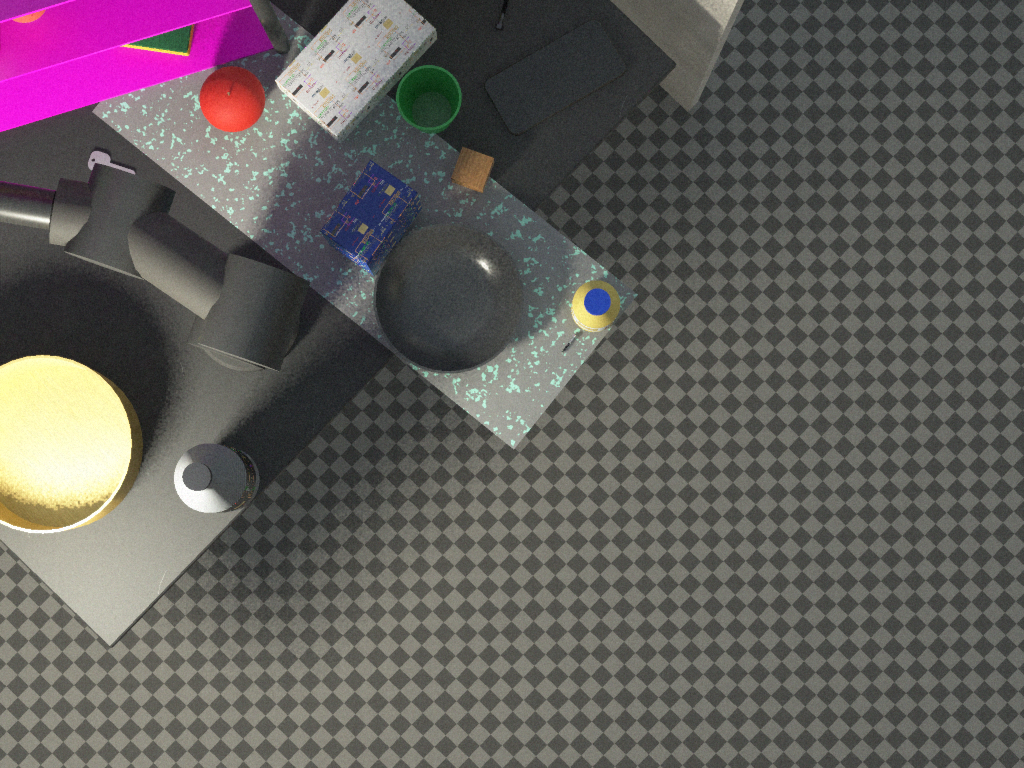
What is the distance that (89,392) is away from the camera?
311.6 cm

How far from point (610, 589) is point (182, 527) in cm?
88.2

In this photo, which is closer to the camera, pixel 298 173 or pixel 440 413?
pixel 298 173

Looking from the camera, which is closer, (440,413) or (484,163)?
(484,163)

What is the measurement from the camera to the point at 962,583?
12.503 ft

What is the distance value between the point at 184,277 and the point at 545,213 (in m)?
1.08

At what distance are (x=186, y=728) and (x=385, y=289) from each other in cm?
97.5

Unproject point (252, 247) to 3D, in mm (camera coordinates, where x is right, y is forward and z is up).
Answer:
(-303, 3127, 160)

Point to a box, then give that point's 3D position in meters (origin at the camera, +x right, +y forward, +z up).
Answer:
(372, 217), at (-0.155, 2.964, 0.185)

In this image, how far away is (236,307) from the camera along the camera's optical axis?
110.61 inches

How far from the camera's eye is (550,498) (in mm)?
3816

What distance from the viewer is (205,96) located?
3.08 metres

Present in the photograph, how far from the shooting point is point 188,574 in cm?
381.2

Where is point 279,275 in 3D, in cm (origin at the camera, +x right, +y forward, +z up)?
(-24.5, 281.3, 11.4)

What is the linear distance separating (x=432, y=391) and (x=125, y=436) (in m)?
0.79

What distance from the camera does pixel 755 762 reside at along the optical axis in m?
3.80

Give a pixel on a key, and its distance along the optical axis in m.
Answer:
[105, 160], 3.128 m

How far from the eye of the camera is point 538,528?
3815 mm
